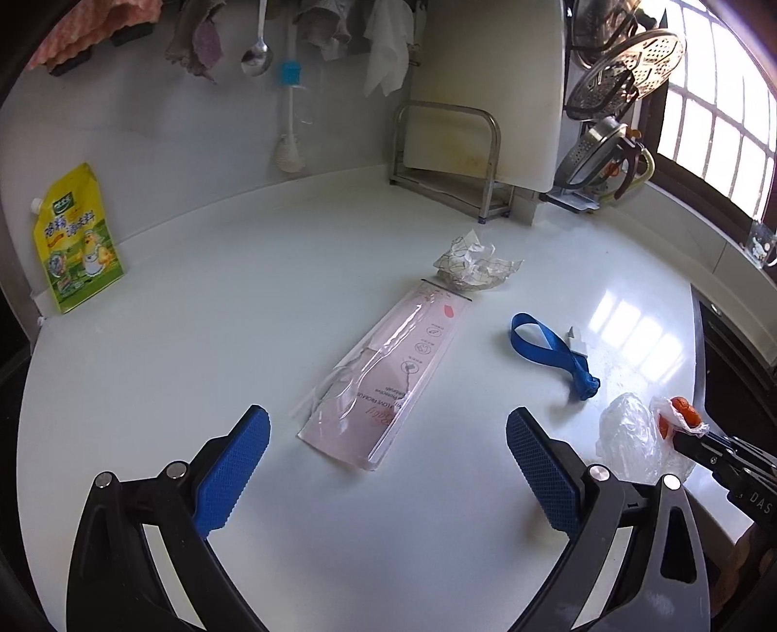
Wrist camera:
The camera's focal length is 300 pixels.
Question: To be at the crumpled paper ball, must the cutting board at <466, 161> go farther from the camera or closer to it?
Answer: Closer.

Question: Is the pink flat plastic package positioned nearer to the camera than the cutting board at <466, 161>, or farther away from it? Answer with closer or farther.
Answer: Closer.

Question: Would you say the cutting board at <466, 161> is farther from the viewer than the white clip, or closer to the viewer?
Answer: Farther.

Question: Given a 4 cm finger opening, is the pink flat plastic package narrow enough?
Answer: No.

Question: The pink flat plastic package stays where it is. Does the white clip need to be moved left or right to reach it?
Answer: Left.

